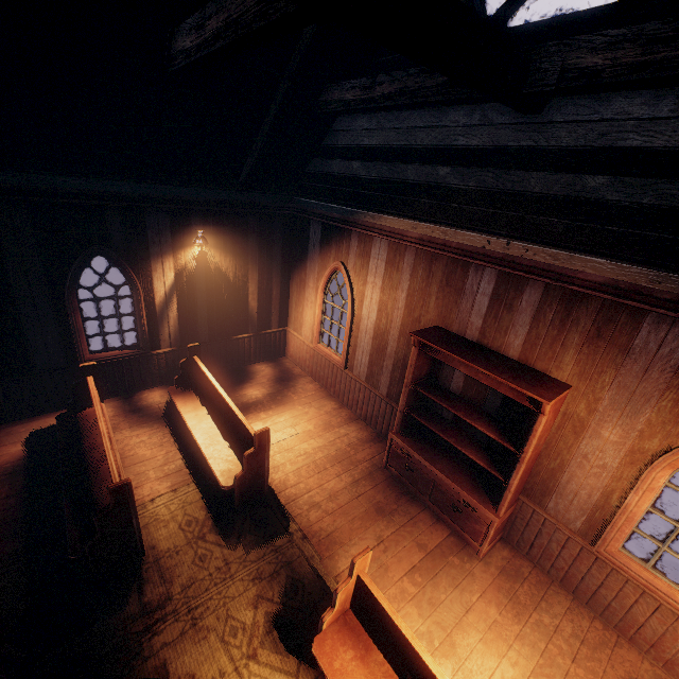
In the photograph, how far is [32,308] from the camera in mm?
5656

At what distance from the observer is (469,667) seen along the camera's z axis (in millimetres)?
3645

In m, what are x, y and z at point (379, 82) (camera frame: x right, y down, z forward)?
(0.56, -3.62, 4.77)

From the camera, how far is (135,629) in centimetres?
358

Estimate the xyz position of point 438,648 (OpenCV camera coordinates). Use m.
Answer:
(1.10, 3.43, 3.77)

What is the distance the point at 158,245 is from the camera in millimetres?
6453

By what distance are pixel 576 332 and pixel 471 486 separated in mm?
2549

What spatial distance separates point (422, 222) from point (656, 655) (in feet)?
19.6

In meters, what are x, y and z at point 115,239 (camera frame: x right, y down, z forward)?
(-3.96, -1.77, 5.99)

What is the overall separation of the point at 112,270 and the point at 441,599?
13292 millimetres

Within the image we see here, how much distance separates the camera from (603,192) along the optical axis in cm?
353

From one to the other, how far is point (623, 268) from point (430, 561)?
168 inches

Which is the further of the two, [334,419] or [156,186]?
[334,419]

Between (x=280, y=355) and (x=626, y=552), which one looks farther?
(x=280, y=355)

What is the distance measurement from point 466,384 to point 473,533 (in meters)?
2.09

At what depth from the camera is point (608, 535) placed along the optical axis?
13.0 feet

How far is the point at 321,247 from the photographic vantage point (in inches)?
289

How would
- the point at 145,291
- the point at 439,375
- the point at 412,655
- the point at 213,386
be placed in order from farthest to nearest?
the point at 145,291
the point at 213,386
the point at 439,375
the point at 412,655

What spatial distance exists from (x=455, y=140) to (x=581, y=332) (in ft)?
9.84

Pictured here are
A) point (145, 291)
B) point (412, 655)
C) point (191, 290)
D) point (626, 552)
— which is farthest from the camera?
point (191, 290)

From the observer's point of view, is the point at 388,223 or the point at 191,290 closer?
the point at 388,223

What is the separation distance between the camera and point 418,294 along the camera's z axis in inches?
219

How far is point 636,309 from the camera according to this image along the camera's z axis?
3461 millimetres
